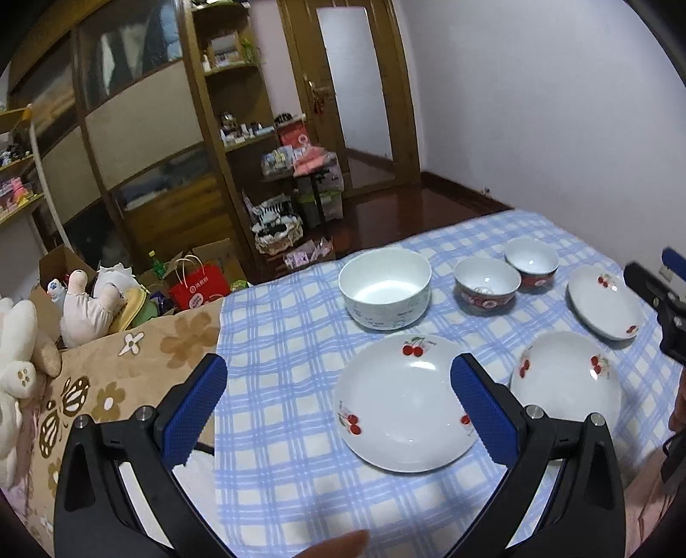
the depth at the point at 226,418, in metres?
0.318 m
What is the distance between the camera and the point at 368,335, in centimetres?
39.6 cm
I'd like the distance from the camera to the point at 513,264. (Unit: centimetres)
41.0 cm
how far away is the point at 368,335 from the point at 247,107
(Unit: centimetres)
147.6 cm
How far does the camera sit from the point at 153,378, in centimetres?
39.1 cm
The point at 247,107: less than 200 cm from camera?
yep
